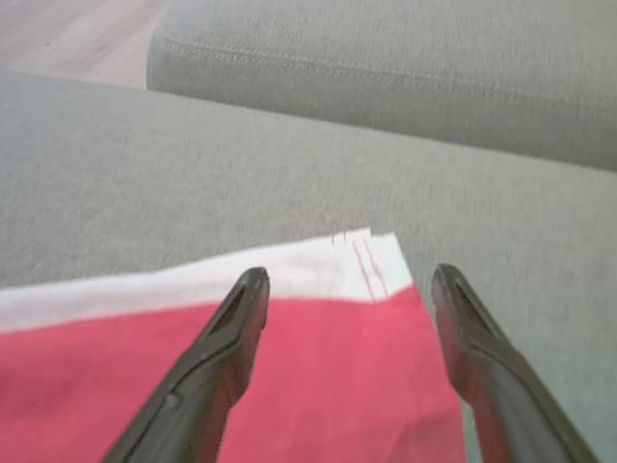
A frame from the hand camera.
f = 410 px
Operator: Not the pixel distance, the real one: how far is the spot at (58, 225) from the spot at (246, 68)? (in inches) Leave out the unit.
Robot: 10.2
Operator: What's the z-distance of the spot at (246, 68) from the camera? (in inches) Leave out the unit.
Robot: 16.3
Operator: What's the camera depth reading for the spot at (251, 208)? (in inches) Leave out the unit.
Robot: 8.4
